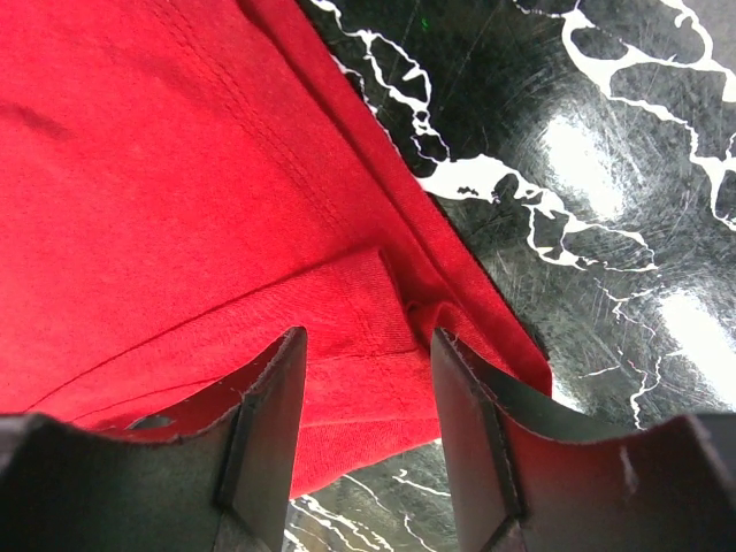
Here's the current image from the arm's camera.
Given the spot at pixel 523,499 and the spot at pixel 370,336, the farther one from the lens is the spot at pixel 370,336.
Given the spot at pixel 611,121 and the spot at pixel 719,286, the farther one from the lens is the spot at pixel 719,286.
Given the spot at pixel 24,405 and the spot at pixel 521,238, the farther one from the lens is the spot at pixel 24,405.
